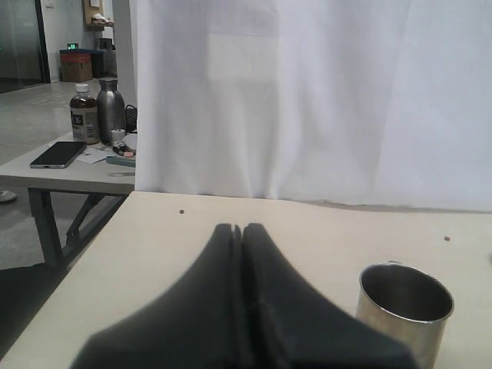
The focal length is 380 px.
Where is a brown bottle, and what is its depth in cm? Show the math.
Location: (84, 124)
Endpoints: (81, 83), (86, 142)
Span in the image = √((86 − 81)² + (142 − 83)²) = 59 px
Real span ≈ 15.9 cm
Depth = focal length × real span / span in the image = 380 × 15.9 / 59 = 102.4 cm
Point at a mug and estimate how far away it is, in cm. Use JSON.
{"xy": [403, 303], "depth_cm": 39.7}
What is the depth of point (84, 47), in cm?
487.5
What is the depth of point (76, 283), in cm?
47.1
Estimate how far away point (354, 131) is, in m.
0.662
